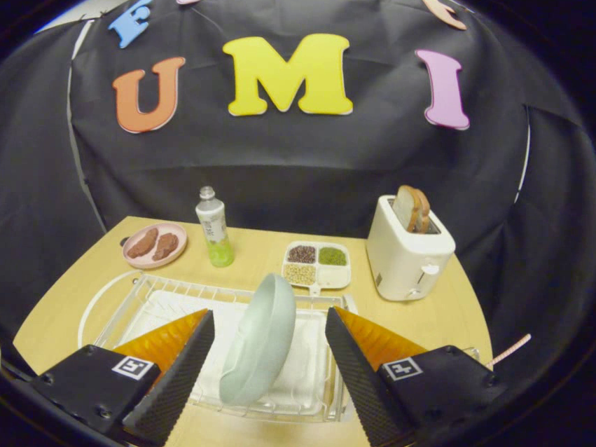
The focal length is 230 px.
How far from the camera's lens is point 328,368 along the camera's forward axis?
29.2 centimetres

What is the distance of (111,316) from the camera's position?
0.321m

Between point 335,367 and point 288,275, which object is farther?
point 288,275

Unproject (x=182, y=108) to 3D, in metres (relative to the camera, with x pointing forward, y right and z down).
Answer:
(0.517, -0.329, -0.392)

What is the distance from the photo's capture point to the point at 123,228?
652mm

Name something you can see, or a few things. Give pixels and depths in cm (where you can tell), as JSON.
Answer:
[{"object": "clear dish rack", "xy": [139, 304]}, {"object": "plate", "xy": [260, 342]}, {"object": "small divided tray", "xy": [317, 264], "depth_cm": 52.7}, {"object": "pink dish", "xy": [155, 245], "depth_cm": 54.6}, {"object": "white toaster", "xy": [407, 258], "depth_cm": 37.0}, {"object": "wooden tabletop", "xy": [450, 311], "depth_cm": 38.4}]

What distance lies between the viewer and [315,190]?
0.666 meters

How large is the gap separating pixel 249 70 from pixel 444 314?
0.836m

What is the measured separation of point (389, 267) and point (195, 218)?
0.649 m

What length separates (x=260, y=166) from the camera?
24.82 inches

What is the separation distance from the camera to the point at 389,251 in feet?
1.347

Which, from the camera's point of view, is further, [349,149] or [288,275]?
[349,149]

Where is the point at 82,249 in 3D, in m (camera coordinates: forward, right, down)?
(0.633, -0.934, 0.128)

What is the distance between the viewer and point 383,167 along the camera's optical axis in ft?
1.996

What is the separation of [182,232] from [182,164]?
0.811ft

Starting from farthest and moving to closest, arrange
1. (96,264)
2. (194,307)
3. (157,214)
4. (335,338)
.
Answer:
1. (157,214)
2. (96,264)
3. (194,307)
4. (335,338)

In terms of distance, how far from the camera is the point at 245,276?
19.40 inches

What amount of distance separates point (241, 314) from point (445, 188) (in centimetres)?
72.4
